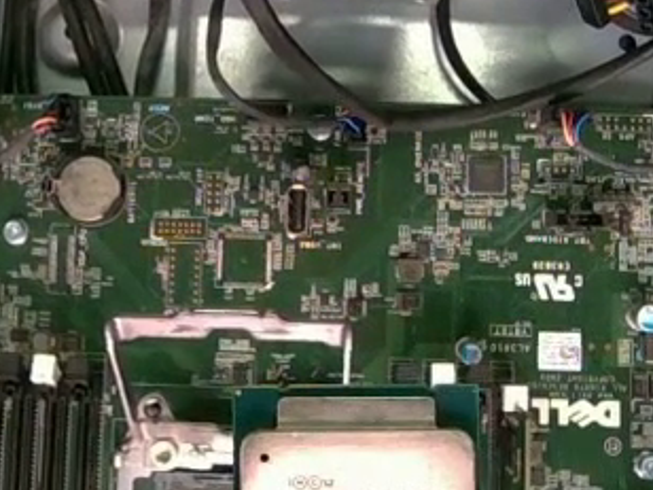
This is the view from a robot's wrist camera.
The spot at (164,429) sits 24.7 cm from the camera.
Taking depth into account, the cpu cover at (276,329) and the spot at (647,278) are 11.4 cm apart.
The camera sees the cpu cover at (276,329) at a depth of 25.9 cm.
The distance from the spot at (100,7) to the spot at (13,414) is 13.5 cm.
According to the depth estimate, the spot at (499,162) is 26.1 cm from the camera.
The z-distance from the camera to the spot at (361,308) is 25.9 cm.
